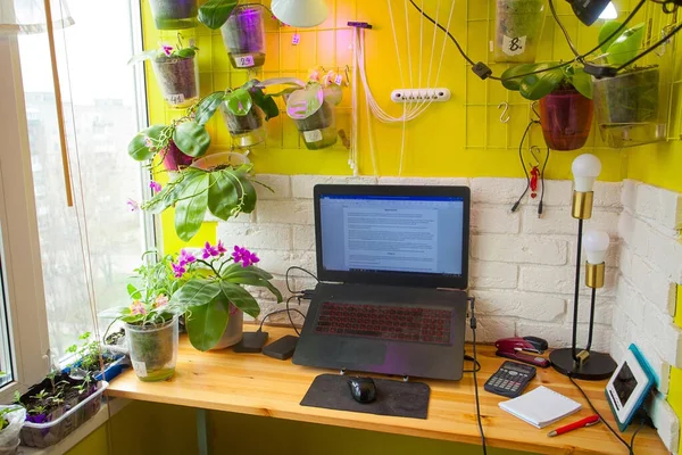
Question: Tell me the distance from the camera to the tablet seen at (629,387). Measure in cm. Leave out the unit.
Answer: 179

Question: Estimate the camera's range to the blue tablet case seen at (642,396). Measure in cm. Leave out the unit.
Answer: 172

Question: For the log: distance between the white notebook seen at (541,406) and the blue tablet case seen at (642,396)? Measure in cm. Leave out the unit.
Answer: 21

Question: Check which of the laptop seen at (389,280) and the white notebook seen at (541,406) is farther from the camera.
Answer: laptop

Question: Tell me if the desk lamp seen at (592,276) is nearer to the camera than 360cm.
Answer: Yes.

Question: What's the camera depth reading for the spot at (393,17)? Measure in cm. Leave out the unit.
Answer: 213

